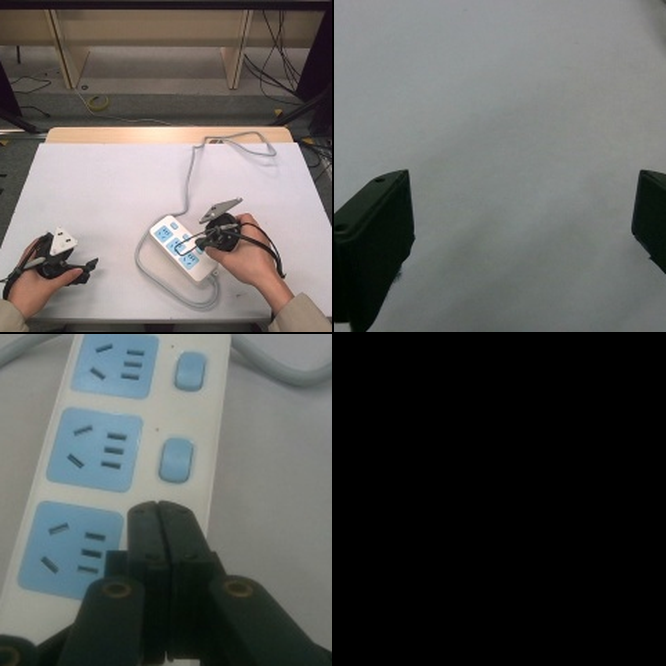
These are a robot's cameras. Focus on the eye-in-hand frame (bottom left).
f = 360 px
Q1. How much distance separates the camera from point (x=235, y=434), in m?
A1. About 0.180 m.

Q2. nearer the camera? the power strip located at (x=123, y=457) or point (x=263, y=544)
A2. That's the power strip located at (x=123, y=457).

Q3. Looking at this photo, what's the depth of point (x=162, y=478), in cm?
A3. The depth is 14.0 cm.

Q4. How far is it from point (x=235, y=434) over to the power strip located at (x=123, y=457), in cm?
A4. The distance is about 6.5 cm.

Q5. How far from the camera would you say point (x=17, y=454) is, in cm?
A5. Somewhere near 17.1 cm.

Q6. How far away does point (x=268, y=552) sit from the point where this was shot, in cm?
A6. About 16.3 cm from the camera.

